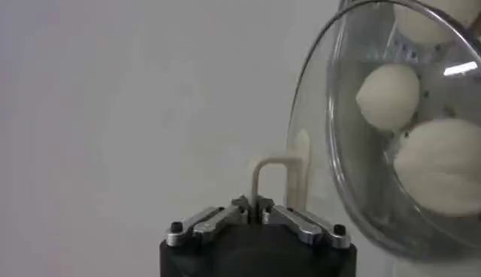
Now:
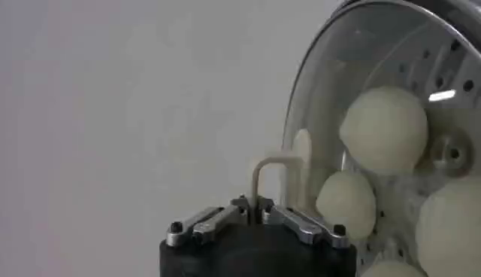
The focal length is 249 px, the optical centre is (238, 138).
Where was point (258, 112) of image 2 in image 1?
[295, 47]
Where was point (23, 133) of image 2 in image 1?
[74, 61]
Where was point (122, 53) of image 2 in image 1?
out of view
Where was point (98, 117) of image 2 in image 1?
[141, 47]
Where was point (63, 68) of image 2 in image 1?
out of view
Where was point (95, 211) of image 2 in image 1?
[137, 137]
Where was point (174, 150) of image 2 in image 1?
[212, 82]
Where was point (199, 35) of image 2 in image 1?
out of view
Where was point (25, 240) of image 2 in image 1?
[77, 160]
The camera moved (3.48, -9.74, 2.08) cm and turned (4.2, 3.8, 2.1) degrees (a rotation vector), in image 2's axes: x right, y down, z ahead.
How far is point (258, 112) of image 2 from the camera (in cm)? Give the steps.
Match in image 1: (295, 47)
Lens distortion: small
Without the rotation = (295, 47) rotated by (-4.2, -3.8, -2.1) degrees = (274, 67)
Disparity in y = 67 - 112 = -45 px
Pixels from centre = 67 - 138 = -71 px
Depth = (focal length × move down - pixels from centre × move ahead) / disparity = (249 × (-9.74) - (-71) × 2.08) / (-45) = (-2425.26 - (-147.68)) / (-45) = -2277.58 / (-45) = 50.6 cm
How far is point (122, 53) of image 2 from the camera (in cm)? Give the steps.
Match in image 1: out of view, so can't triangulate
Depth ≈ 47.5 cm
